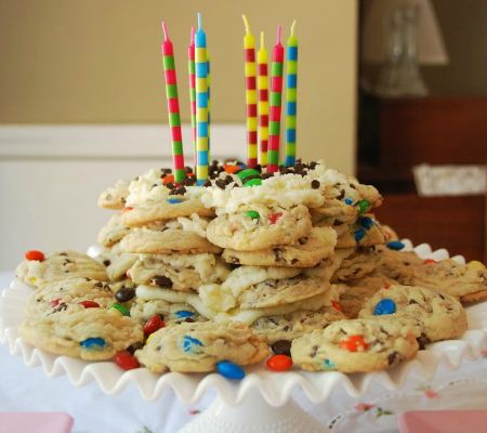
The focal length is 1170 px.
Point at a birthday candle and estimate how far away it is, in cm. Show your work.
Pixel: (201, 103)
Endpoints: (199, 14), (201, 183)
Apparent size = √((201 - 199)² + (183 - 14)²) = 169 px
Actual size ≈ 7.5 cm
Distance = focal length · actual size / apparent size = 1170 · 7.5 / 169 = 51.9 cm
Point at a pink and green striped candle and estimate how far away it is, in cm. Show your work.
Pixel: (173, 106)
Endpoints: (163, 22), (180, 182)
Apparent size = √((180 - 163)² + (182 - 22)²) = 161 px
Actual size ≈ 7.3 cm
Distance = focal length · actual size / apparent size = 1170 · 7.3 / 161 = 53.0 cm
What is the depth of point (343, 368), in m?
0.435
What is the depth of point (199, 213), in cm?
50.0
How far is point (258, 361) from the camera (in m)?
0.449
